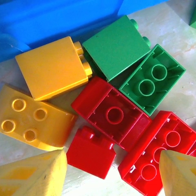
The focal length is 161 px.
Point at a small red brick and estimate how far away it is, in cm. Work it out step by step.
Position in the image: (91, 152)
Edges: (71, 142), (112, 161)
Size in the image = √((112 − 71)² + (161 − 142)²) = 45 px
True size ≈ 3.1 cm
Distance = focal length × true size / size in the image = 161 × 3.1 / 45 = 11.1 cm
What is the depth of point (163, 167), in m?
0.09
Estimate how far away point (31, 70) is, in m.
0.10
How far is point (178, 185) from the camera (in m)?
0.07
